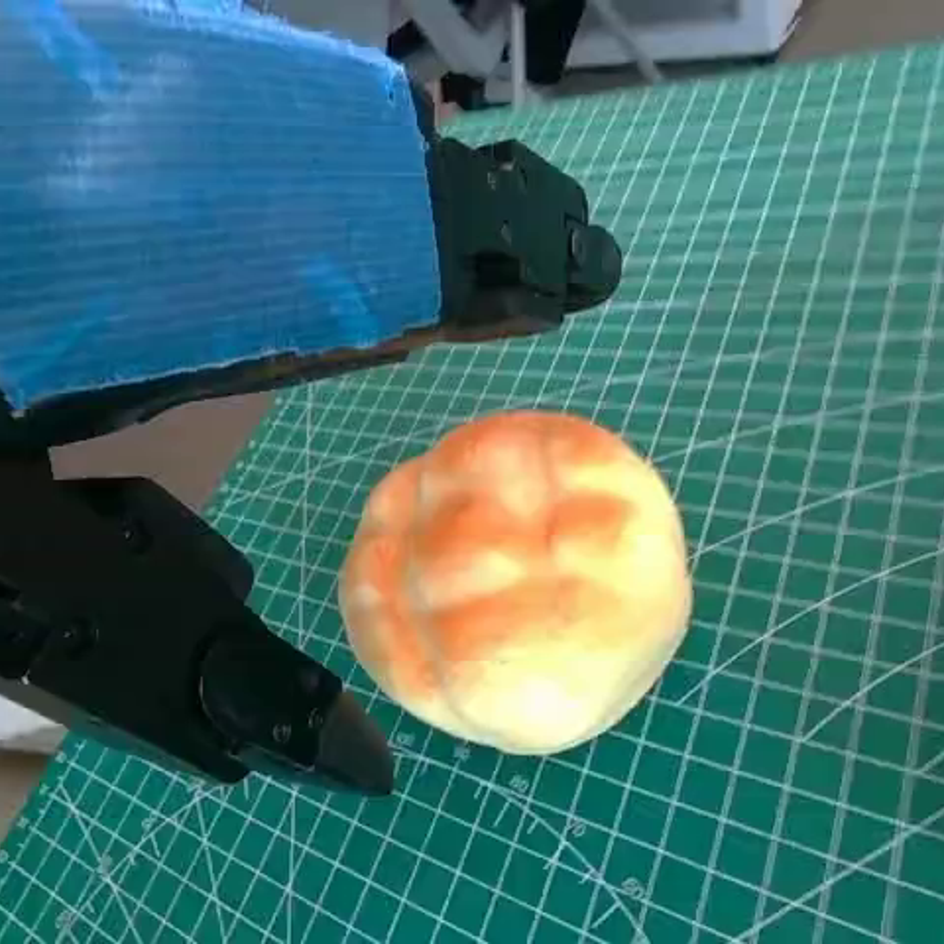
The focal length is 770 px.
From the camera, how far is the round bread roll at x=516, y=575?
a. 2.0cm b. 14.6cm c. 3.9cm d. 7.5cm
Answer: b.
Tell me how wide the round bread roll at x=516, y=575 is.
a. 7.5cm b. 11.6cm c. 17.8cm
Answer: a.
